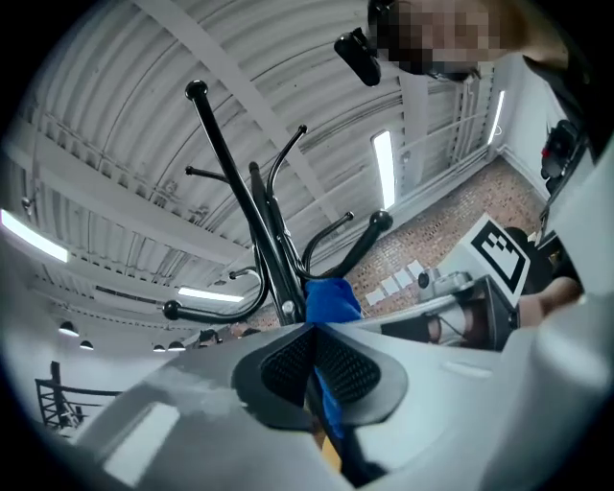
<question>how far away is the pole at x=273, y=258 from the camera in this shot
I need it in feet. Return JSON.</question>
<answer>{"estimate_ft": 0.5}</answer>
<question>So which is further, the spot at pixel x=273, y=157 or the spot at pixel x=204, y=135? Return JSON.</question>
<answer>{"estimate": "spot at pixel x=273, y=157"}</answer>
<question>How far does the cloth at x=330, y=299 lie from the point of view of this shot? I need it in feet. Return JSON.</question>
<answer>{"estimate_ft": 0.4}</answer>
